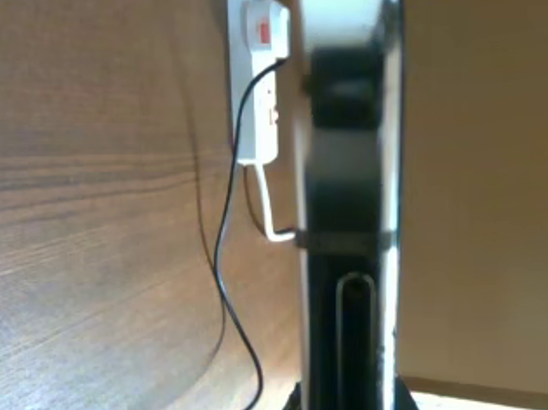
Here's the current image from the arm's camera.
greater camera distance (the phone near (348, 223), the point at (129, 162)) = point at (129, 162)
greater camera distance (the point at (263, 158), the point at (345, 395)) = point at (263, 158)
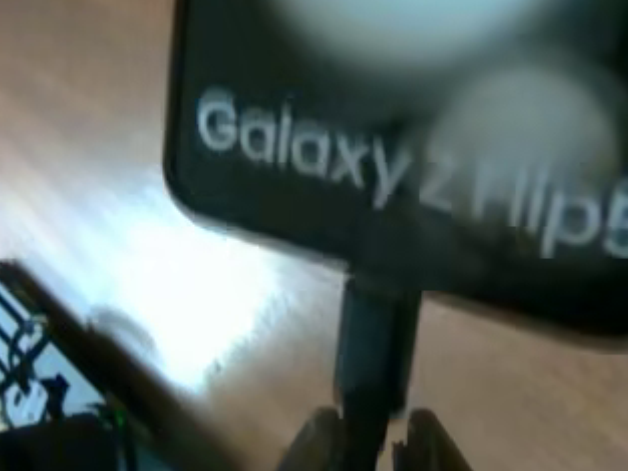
greater camera distance (the point at (590, 437), the point at (394, 257)) = point at (590, 437)
greater camera distance (the phone near (446, 63), the point at (257, 351)) = point at (257, 351)
